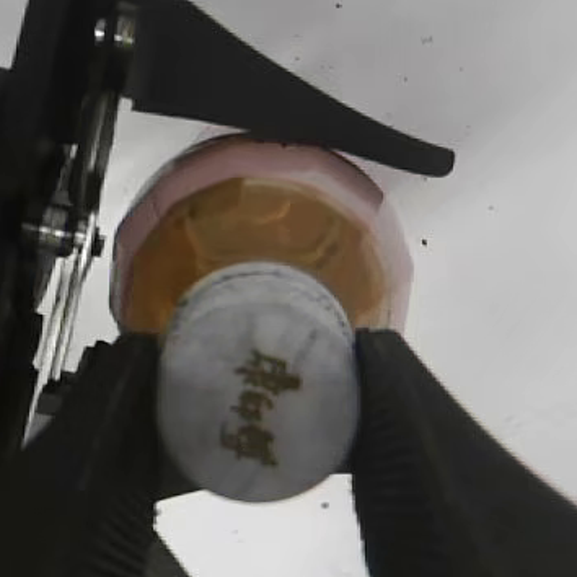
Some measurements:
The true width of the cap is 25 millimetres.
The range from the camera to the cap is 97 millimetres.
